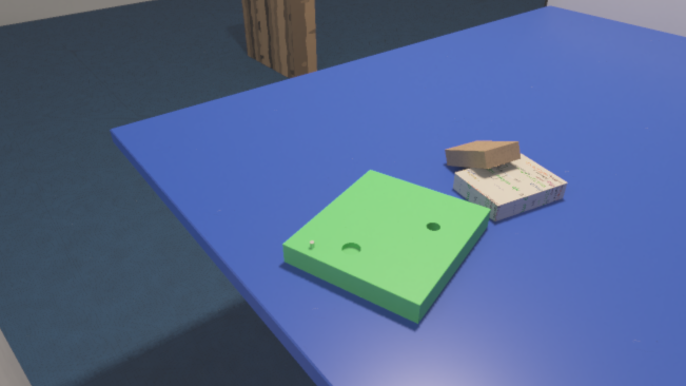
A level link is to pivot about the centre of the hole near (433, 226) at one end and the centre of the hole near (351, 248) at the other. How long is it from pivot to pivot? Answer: 4.7 in
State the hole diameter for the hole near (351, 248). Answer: 1.0 in
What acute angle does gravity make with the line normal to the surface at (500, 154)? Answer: 65 degrees
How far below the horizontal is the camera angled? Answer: 34 degrees
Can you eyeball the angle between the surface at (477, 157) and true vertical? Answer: 0 degrees
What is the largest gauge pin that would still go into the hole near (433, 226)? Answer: 0.7 in
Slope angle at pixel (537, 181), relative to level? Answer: 0 degrees
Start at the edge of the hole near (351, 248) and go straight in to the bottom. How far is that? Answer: 0.3 in
